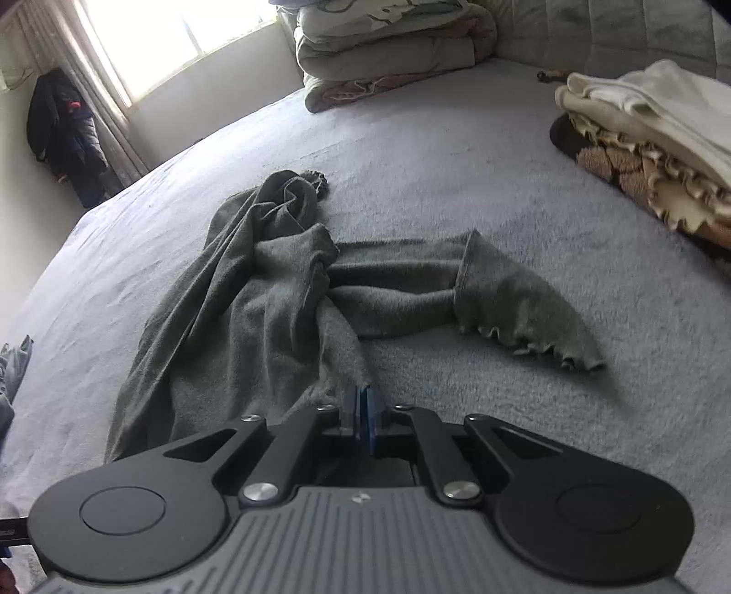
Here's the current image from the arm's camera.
How far off is the surface at column 320, row 545 from the surface at column 178, row 141?

Around 111.4 inches

please estimate depth for the surface at column 172, row 94

Around 73.1 inches

How far off is the surface at column 475, row 398 from whoever took this picture?

Around 6.7 inches

I'd like to know the distance between the surface at column 167, row 145 and the surface at column 172, row 94.

Around 16.7 inches

